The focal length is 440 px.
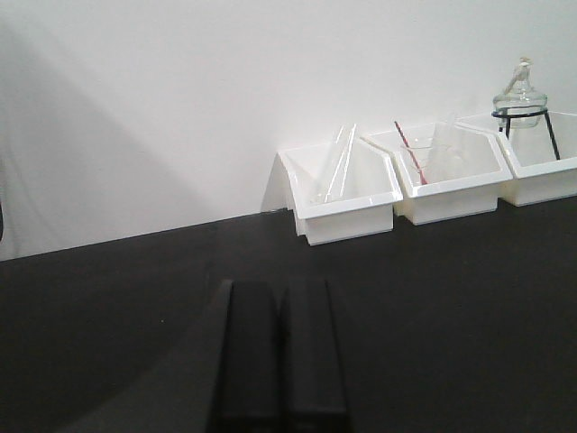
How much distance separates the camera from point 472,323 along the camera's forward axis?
0.436 m

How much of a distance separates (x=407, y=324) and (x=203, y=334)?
0.401 meters

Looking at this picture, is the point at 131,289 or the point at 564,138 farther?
the point at 564,138

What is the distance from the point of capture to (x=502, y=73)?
0.854 m

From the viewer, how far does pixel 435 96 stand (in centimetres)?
85.3

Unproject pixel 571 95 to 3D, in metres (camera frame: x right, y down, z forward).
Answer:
(0.575, -0.198, 0.881)

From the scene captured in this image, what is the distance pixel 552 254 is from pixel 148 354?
1.567 ft

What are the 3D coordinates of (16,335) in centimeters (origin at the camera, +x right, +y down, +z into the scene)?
(-32.5, 17.3, 55.8)

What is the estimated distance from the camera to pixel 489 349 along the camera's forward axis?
1.297 feet

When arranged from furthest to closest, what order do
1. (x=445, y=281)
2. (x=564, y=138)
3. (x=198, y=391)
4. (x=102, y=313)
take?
(x=564, y=138), (x=102, y=313), (x=445, y=281), (x=198, y=391)

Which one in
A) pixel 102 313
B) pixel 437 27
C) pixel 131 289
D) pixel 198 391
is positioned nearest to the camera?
pixel 198 391

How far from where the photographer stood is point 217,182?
0.852m

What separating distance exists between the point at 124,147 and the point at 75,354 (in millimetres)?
420

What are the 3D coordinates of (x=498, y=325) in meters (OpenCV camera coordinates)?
(0.209, 0.123, 0.426)

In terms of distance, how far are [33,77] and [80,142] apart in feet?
0.424

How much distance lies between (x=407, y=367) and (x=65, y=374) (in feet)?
1.118

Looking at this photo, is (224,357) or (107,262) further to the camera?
(107,262)

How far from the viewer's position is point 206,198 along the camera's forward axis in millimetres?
858

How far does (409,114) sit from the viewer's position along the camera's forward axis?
856 millimetres

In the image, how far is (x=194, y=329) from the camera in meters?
0.093

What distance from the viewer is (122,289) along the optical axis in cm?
64.0

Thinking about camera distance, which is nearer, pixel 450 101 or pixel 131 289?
pixel 131 289

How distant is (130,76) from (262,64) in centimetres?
23.3
